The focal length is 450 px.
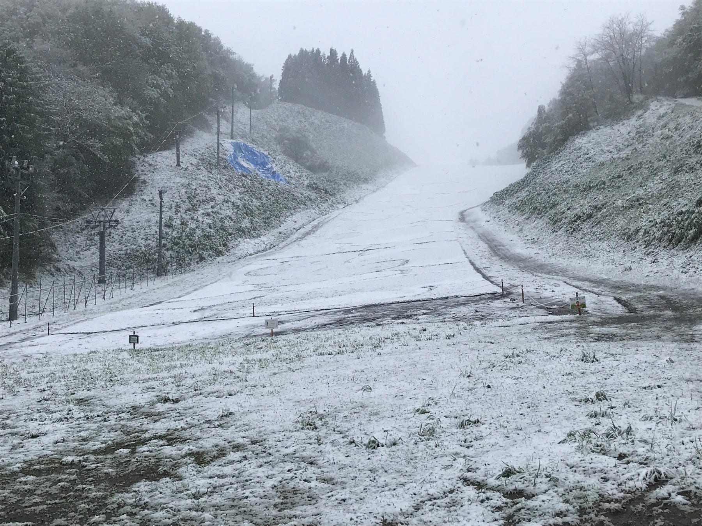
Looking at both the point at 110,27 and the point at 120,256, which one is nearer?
the point at 120,256

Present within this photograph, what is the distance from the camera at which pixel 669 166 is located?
99.7 ft

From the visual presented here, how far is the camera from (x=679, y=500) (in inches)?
171

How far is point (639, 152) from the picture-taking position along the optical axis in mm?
36406

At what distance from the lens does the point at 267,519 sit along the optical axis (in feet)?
15.1

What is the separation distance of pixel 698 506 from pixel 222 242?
42.2 metres

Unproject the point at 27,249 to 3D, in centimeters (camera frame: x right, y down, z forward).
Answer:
(-2248, -96, 3141)

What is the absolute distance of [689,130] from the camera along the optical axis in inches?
1314

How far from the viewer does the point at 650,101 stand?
45.5 meters

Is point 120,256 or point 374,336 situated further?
point 120,256

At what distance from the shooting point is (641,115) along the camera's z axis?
4378 cm

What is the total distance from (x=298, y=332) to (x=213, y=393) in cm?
795

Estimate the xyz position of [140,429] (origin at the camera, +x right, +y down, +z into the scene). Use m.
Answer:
(-3.43, 2.71, 7.37)

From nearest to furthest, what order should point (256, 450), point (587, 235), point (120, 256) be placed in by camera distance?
point (256, 450) → point (587, 235) → point (120, 256)

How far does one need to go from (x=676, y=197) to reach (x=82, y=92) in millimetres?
51994

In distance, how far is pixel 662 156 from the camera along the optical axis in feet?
107

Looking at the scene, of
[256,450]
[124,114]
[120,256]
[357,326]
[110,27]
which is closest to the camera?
[256,450]

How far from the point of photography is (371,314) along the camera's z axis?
63.0 feet

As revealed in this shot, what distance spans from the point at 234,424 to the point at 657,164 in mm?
35627

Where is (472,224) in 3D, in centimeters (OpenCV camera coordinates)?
(1221, -391, 4562)

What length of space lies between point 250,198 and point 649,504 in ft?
169

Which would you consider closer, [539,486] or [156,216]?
[539,486]

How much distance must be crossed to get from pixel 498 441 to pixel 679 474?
1.90 meters
